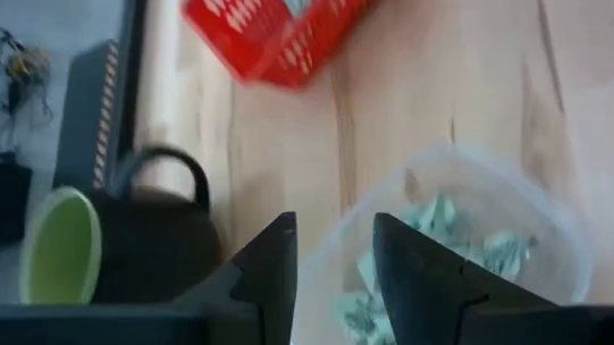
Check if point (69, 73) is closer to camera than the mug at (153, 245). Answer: no
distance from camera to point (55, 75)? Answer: 87.9 in
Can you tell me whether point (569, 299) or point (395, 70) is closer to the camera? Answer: point (569, 299)
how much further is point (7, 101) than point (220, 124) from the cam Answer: 83.2 in
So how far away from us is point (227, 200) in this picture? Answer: 11.8 in
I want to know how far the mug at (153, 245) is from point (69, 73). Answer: 95.5 in
